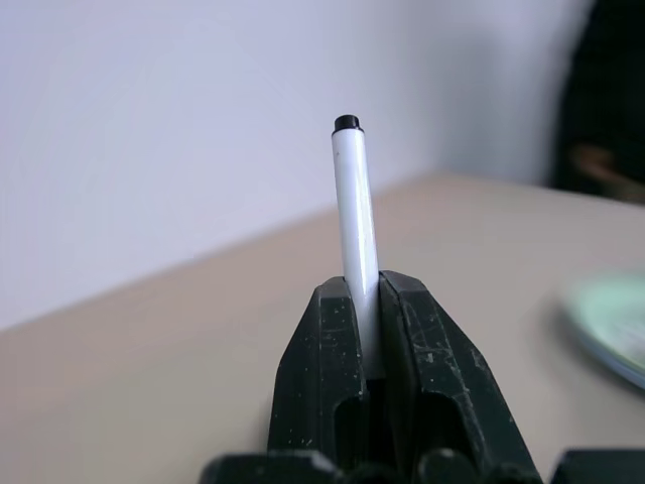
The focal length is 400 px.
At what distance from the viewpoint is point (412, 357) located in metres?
0.065

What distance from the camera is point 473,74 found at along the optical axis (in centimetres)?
88.2

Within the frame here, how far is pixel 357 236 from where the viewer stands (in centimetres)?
9.5

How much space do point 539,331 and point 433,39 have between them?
2.190 feet

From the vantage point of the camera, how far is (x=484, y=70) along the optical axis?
2.931 ft

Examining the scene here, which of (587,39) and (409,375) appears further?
(587,39)

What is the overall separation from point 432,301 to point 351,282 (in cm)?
2.2

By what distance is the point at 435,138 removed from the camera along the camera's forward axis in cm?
88.4

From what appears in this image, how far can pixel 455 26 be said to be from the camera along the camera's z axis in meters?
0.825

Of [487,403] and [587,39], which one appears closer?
[487,403]

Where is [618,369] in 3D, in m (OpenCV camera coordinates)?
(0.233, 0.100, 0.311)

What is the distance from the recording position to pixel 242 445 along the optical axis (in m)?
0.305

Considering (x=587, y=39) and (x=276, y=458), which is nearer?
(x=276, y=458)

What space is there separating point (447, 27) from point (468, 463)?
935 mm

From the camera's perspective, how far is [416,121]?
2.775 ft

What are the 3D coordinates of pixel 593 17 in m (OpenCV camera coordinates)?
(0.591, -0.498, 0.862)

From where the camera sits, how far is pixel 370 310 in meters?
0.088

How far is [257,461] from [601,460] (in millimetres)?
42

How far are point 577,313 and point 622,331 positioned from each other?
40 mm

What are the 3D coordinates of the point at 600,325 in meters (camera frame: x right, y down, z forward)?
(0.254, 0.075, 0.362)
